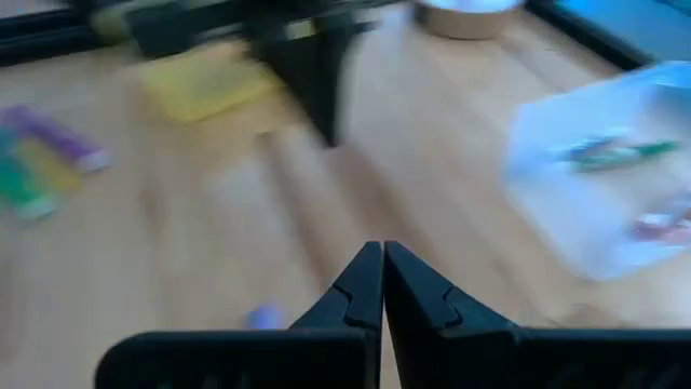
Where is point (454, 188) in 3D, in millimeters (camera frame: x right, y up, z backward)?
(84, 4, -291)

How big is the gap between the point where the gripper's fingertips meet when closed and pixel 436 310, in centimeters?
4.6

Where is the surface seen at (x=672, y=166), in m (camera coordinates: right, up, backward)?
(0.280, 0.023, -0.302)

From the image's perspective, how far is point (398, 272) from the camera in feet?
0.266

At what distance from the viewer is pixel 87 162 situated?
0.964 feet

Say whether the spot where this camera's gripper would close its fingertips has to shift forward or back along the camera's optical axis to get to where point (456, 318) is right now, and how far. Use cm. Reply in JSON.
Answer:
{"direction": "back", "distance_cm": 4.9}

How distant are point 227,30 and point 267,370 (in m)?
0.189

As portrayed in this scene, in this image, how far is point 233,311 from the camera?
227mm

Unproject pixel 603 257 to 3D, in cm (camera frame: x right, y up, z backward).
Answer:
(18.0, -4.6, -24.9)

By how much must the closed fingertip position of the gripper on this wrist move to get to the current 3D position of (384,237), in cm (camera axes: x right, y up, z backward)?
(1.3, -1.4, -15.3)

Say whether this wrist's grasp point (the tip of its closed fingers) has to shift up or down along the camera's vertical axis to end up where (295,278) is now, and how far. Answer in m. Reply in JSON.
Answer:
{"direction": "down", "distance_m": 0.040}

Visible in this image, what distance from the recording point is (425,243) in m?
0.259

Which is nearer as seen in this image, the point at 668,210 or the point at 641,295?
the point at 641,295

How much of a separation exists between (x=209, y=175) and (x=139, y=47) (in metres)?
0.153

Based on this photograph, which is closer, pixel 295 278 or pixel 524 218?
pixel 295 278

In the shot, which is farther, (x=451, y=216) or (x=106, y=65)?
(x=106, y=65)

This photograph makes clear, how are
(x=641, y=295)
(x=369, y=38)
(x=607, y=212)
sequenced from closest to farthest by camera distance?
(x=641, y=295), (x=607, y=212), (x=369, y=38)

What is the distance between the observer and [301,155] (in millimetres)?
313

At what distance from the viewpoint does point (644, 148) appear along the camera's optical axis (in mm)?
309

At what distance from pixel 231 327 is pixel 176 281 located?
5.4 cm

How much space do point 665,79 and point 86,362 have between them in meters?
0.475

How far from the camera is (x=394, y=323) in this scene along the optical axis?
0.086 metres

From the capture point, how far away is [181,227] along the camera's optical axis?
26.5cm

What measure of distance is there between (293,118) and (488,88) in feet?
0.693

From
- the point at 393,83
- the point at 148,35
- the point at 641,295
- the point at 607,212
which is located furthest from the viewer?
the point at 393,83

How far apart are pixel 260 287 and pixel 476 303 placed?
0.196 metres

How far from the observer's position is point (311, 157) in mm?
311
